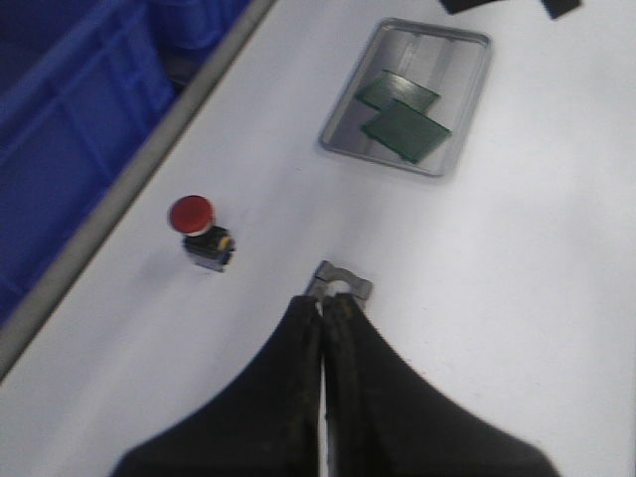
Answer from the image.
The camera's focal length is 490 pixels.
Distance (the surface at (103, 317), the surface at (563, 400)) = 392mm.
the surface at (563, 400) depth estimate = 369mm.
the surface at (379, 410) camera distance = 67mm.
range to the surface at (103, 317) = 449mm.
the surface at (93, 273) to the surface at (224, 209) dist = 139mm.
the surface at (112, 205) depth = 498mm.
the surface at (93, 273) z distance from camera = 477mm.
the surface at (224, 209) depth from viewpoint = 508mm.
